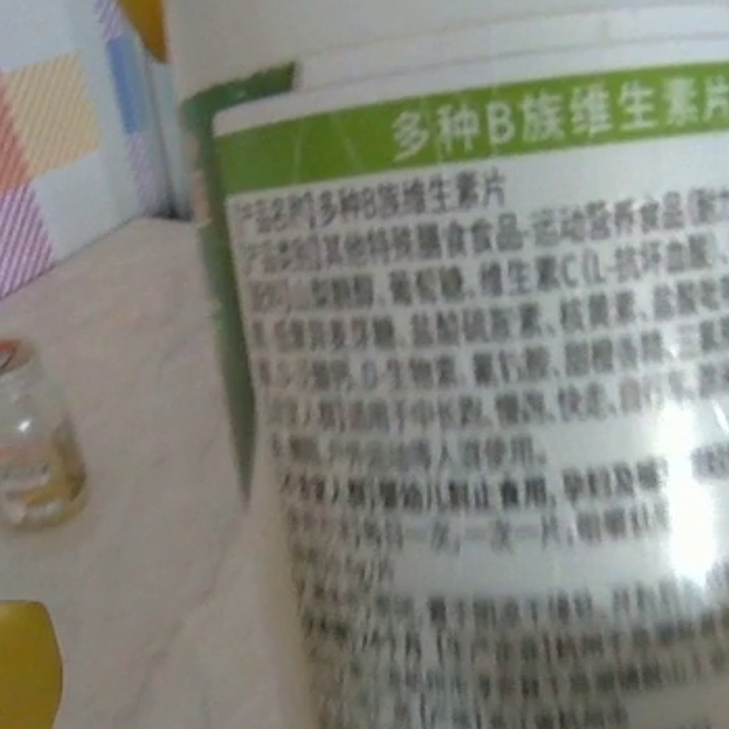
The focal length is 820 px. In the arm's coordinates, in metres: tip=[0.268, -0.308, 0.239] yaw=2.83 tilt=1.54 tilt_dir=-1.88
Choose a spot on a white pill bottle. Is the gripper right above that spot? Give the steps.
White pill bottle: at (498, 73)
Where the gripper would land: below the picture
Error right in the picture: about 0.009 m
Error up in the picture: about -0.014 m (as if seen from straight overhead; perspective puts the point's pixel above the landing spot)
Picture right, in the arm's axes = (cos(yaw), sin(yaw)) = (cos(2.83), sin(2.83)) = (-0.952, 0.307)
Picture up, in the arm's axes = (-sin(yaw), cos(yaw)) = (-0.307, -0.952)
Move = error right * picture right + error up * picture up = 0.009 * (-0.952, 0.307) + (-0.014) * (-0.307, -0.952) = (-0.004, 0.016) m
New position = tip + move = (0.268, -0.308) + (-0.004, 0.016) = (0.264, -0.292) m
Length of the move = sqrt((-0.004)^2 + 0.016^2) = 0.016 m
Lined up (within 0.02 m)? 0.016 < 0.02, so yes
